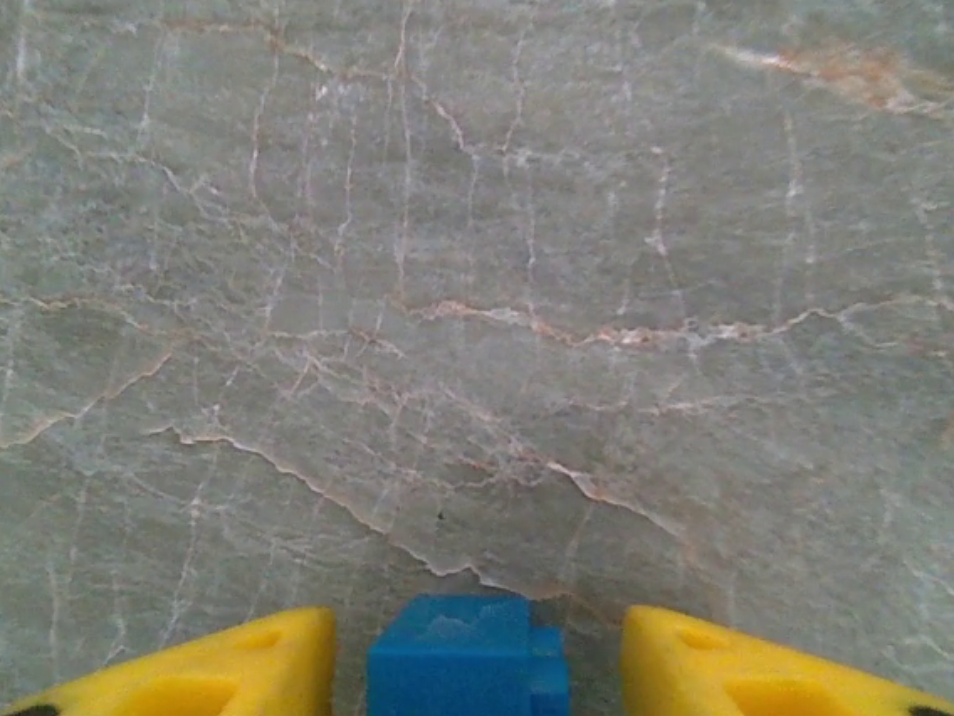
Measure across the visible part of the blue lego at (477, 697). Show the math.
Real size ≈ 2.4 cm
Edges: (366, 697), (568, 697)
Apparent size = 568 - 366 = 202 px
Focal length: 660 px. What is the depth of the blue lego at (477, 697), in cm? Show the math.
Distance from the camera = focal length × real size / apparent size = 660 × 2.4 / 202 = 7.8 cm
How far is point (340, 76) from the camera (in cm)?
11.9
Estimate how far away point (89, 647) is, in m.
0.112
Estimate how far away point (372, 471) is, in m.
0.111
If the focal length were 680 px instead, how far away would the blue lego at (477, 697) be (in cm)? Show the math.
Distance from the camera = focal length × real size / apparent size = 680 × 2.4 / 202 = 8.1 cm
